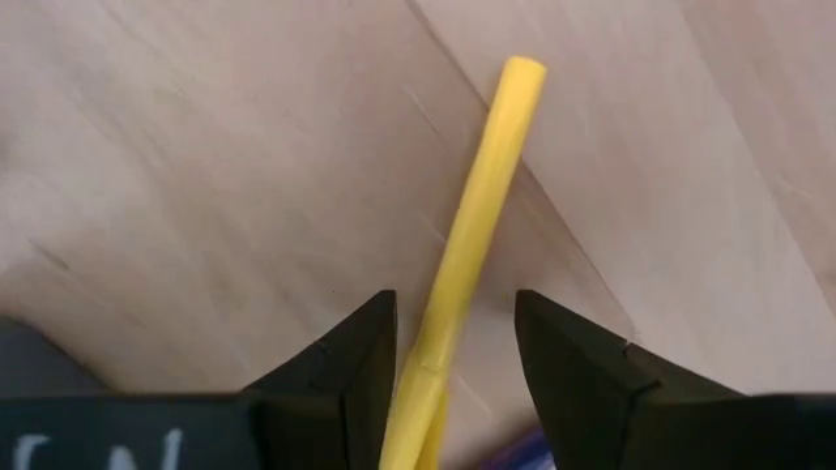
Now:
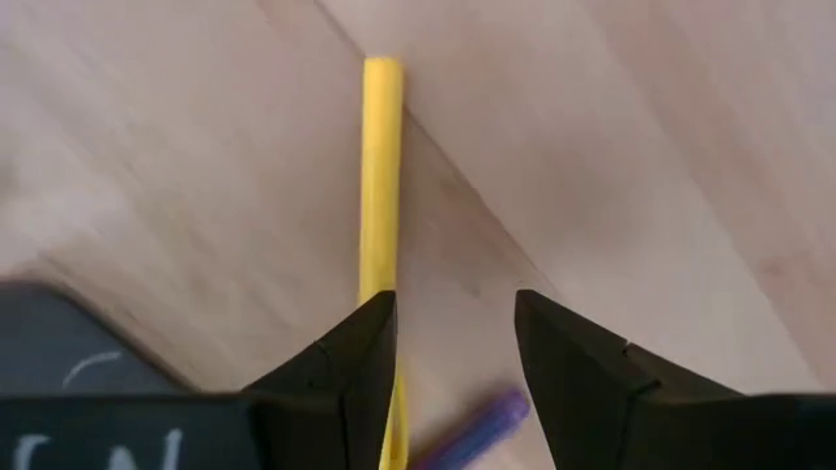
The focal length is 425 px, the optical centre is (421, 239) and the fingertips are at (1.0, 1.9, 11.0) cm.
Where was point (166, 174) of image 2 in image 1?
[197, 155]
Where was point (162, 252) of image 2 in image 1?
[183, 247]
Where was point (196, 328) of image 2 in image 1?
[213, 334]
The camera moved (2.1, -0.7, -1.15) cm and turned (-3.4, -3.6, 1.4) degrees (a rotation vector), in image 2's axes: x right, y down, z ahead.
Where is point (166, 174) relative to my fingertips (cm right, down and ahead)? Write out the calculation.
Match in image 1: (197, 155)
Lens distortion: small
Without the rotation = (197, 155) rotated by (3.4, 3.6, -1.4) degrees = (225, 137)
Shift in x = 225 - 166 = 59 px
Pixels from centre = 225 - 421 = -196 px
Depth = (focal length * move right - pixels from centre * move ahead) / shift = (425 * 2.1 - (-196) * (-1.15)) / 59 = (892.5 - 225.4) / 59 = 667.1 / 59 = 11.3 cm
Right of the camera = (x - centre x) * depth / focal length = (166 - 421) * 11.3 / 425 = -6.8 cm
Down from the camera = (y - centre y) * depth / focal length = (174 - 239) * 11.3 / 425 = -1.7 cm
Offset = (right, down, depth) - fingertips = (-6.8, -1.7, 11.3) - (1.0, 1.9, 11.0) = (-7.8, -3.6, 0.3) cm
If I closed now, would that point be between the fingertips? no
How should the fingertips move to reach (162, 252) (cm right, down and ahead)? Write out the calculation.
Match in image 1: (183, 247)
Lens distortion: small
Without the rotation = (183, 247) rotated by (3.4, 3.6, -1.4) degrees = (217, 227)
Shift in x = 217 - 162 = 55 px
Pixels from centre = 217 - 421 = -204 px
Depth = (focal length * move right - pixels from centre * move ahead) / shift = (425 * 2.1 - (-204) * (-1.15)) / 55 = (892.5 - 234.6) / 55 = 657.9 / 55 = 12.0 cm
Right of the camera = (x - centre x) * depth / focal length = (162 - 421) * 12.0 / 425 = -7.3 cm
Down from the camera = (y - centre y) * depth / focal length = (252 - 239) * 12.0 / 425 = 0.4 cm
Offset = (right, down, depth) - fingertips = (-7.3, 0.4, 12.0) - (1.0, 1.9, 11.0) = (-8.3, -1.5, 1.0) cm
If I closed now, would that point be between the fingertips? no
